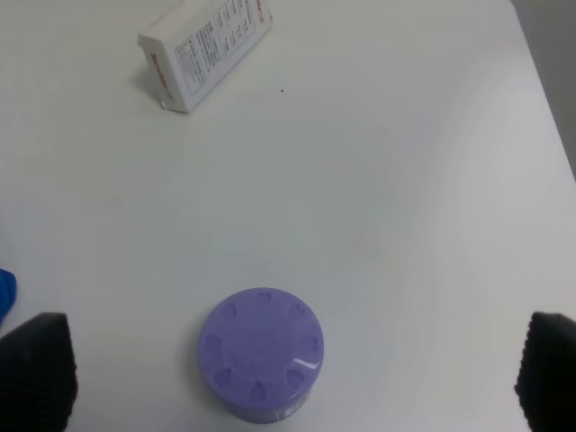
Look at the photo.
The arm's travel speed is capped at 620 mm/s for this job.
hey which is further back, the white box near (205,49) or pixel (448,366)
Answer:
The white box near (205,49)
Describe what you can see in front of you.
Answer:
A round purple object and a white box with printed text sit on a pale surface, with a bit of something blue at the left edge and dark gripper tips at both lower sides.
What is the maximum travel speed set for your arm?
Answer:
620 mm/s
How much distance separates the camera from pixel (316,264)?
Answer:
37.2 centimeters
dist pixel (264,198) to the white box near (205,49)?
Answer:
14.5 centimeters
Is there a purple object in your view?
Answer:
Yes, there is.
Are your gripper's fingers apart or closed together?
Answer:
The gripper's fingers are wide apart.
